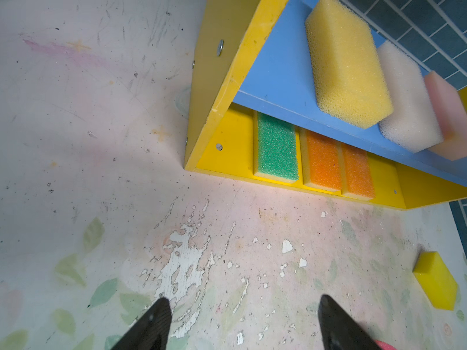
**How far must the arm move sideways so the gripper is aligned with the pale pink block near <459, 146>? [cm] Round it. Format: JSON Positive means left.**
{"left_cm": -28}

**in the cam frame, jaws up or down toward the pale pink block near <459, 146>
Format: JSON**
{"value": "up"}

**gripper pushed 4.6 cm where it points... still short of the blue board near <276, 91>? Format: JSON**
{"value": true}

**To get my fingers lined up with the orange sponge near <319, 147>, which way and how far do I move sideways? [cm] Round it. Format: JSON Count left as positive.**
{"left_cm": -14}

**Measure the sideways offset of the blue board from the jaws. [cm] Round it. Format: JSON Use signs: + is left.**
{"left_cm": -3}

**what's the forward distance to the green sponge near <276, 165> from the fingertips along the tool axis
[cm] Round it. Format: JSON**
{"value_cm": 21}

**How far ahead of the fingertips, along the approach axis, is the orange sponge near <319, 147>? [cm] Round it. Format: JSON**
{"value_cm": 27}

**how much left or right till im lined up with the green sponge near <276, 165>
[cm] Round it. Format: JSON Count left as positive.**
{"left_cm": -5}

